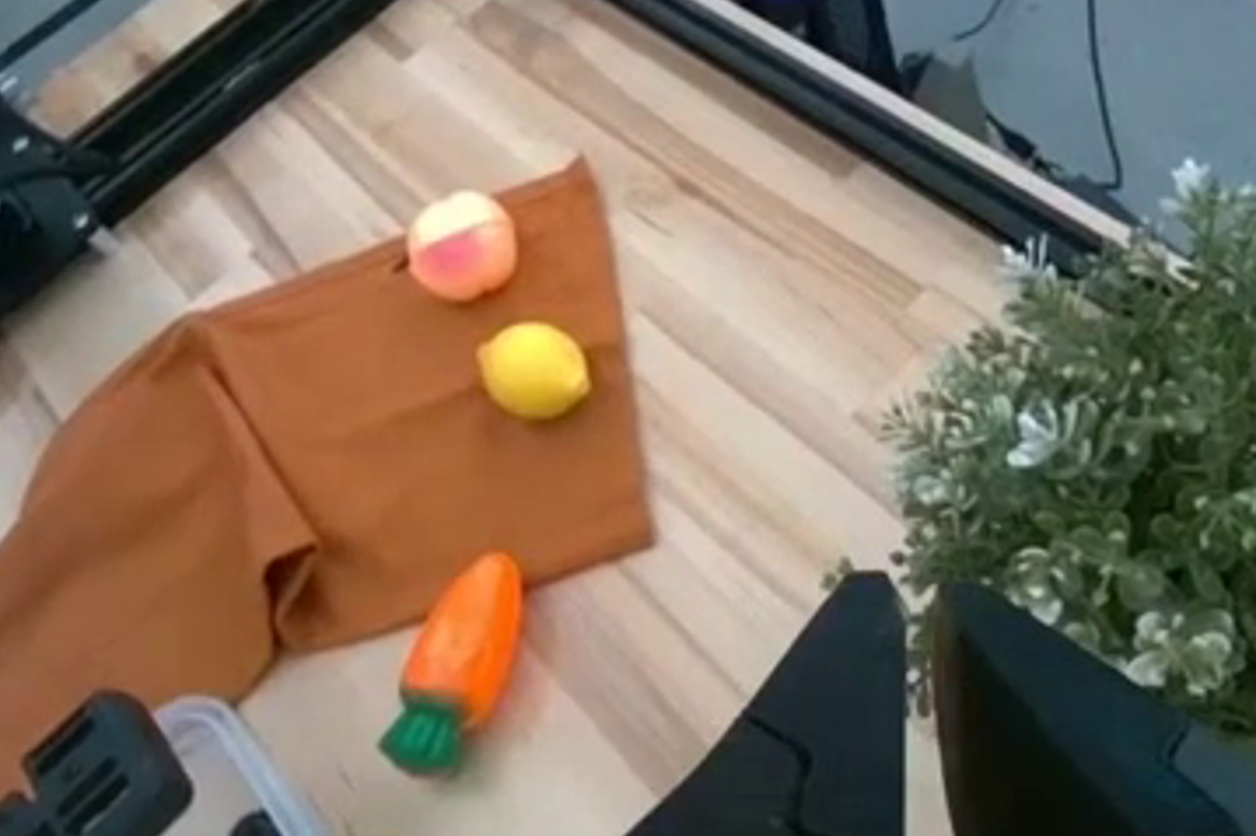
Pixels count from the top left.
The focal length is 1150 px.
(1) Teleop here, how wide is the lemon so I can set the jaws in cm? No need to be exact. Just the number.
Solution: 5
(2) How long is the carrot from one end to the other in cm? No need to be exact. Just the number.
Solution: 9
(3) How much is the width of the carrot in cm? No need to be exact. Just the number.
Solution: 4
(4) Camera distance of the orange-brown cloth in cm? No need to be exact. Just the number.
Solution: 55
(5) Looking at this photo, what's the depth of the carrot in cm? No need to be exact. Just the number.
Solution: 45
